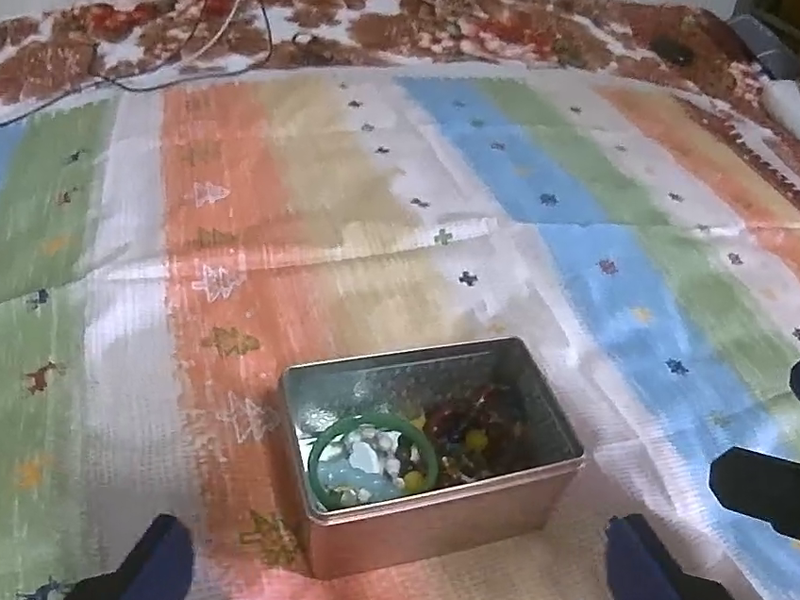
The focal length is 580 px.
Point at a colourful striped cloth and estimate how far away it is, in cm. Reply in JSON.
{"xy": [75, 307], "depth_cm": 38.6}
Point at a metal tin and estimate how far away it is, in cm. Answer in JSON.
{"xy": [447, 520], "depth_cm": 27.4}
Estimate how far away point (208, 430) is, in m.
0.334
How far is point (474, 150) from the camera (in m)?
0.615
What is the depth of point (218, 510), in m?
0.297
